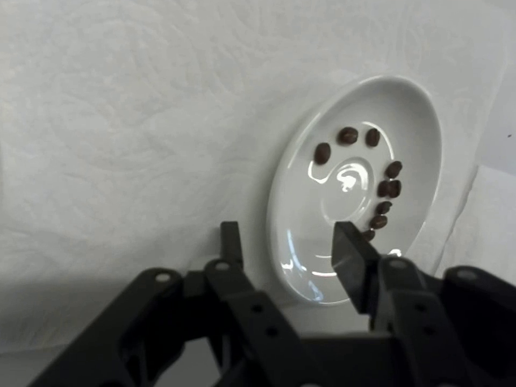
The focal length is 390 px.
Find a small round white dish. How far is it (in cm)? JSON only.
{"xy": [323, 194], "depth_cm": 18.8}
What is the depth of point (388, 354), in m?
0.090
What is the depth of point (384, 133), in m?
0.194
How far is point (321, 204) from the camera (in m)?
0.189
